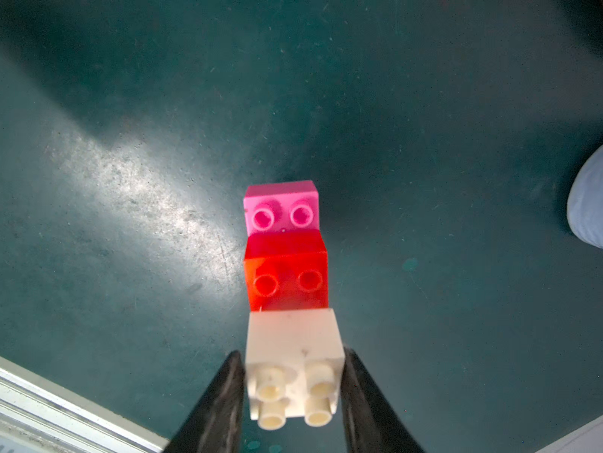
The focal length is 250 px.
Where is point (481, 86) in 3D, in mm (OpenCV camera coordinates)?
(132, -97, 196)

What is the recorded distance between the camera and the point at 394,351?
0.284m

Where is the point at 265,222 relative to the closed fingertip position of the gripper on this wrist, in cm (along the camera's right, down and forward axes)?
(-1.0, -5.1, 1.7)

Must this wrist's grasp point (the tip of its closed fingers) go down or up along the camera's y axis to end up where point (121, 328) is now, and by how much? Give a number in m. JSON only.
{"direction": "down", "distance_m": 0.043}

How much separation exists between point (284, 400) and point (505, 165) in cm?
24.2

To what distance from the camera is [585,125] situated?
0.215 meters

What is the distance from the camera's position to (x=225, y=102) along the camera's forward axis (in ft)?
0.588

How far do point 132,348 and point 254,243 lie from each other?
0.233m

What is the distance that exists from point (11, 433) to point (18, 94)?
33.1cm

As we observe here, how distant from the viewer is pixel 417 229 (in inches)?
9.19

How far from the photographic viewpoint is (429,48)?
183 mm

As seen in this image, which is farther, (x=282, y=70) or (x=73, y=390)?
(x=73, y=390)

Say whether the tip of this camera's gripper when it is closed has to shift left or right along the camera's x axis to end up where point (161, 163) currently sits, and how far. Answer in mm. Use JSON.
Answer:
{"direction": "left", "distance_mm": 103}

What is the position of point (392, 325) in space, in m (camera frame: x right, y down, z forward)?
(0.092, 0.095, 0.270)

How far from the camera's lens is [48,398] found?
25.2 cm

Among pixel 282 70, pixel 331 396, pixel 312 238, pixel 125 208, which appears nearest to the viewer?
pixel 331 396

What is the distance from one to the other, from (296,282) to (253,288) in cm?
1.7

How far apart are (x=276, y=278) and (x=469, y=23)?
21.0 centimetres

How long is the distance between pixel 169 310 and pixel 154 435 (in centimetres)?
17.6

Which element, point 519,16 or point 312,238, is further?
point 519,16

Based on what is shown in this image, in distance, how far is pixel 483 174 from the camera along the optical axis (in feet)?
0.725

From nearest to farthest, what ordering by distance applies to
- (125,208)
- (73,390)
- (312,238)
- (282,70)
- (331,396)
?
(331,396) → (312,238) → (282,70) → (125,208) → (73,390)

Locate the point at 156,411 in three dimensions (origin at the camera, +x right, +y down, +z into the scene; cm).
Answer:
(-16.7, 19.7, 28.2)

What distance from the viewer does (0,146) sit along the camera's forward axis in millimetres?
171

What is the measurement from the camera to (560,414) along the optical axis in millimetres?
354

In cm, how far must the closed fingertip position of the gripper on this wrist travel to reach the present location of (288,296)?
2.4

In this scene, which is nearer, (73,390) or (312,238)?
(312,238)
